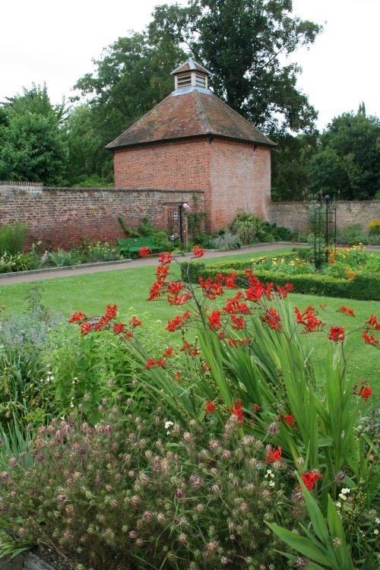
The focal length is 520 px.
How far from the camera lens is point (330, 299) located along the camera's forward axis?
9.65m

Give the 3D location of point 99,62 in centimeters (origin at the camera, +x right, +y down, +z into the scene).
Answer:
(-640, -1566, 3641)

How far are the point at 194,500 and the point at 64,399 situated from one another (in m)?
1.64

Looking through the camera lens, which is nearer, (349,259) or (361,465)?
(361,465)

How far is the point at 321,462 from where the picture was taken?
7.57ft

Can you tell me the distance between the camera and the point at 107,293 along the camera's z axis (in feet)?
34.3

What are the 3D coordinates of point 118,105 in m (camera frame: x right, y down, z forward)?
(-4.96, -12.54, 36.06)

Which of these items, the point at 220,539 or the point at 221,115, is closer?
the point at 220,539

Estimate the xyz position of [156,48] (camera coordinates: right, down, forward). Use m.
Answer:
(-2.18, -15.59, 34.03)

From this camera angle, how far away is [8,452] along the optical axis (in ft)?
9.06

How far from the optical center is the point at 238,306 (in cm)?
268

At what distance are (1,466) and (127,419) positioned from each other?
731 mm

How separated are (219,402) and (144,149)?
22189 mm

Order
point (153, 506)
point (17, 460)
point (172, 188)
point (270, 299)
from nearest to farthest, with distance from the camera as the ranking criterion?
1. point (153, 506)
2. point (17, 460)
3. point (270, 299)
4. point (172, 188)

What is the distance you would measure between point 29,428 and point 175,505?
3.90ft

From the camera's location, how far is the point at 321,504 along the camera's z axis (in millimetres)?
2037

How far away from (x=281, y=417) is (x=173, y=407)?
2.18 feet

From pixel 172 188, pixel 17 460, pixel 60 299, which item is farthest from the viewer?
pixel 172 188

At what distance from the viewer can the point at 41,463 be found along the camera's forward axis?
2.39 metres

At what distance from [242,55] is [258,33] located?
1.64m

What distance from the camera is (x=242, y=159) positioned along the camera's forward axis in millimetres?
23891

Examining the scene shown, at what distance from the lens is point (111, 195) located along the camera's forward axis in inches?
725

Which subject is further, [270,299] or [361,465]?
[270,299]
